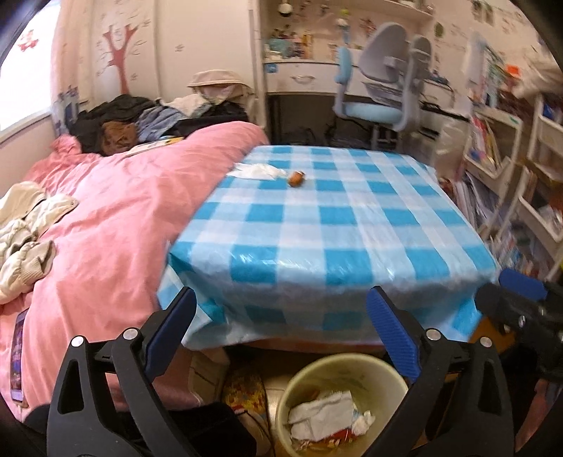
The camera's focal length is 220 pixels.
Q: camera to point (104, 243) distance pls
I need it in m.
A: About 0.239 m.
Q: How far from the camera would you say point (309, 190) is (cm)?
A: That's 40.0 cm.
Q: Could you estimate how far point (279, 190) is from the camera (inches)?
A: I'd say 15.9 in.
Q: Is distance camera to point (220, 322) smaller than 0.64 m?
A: Yes.
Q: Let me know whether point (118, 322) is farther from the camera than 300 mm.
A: No.
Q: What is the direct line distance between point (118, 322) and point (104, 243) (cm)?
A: ~13.0 cm
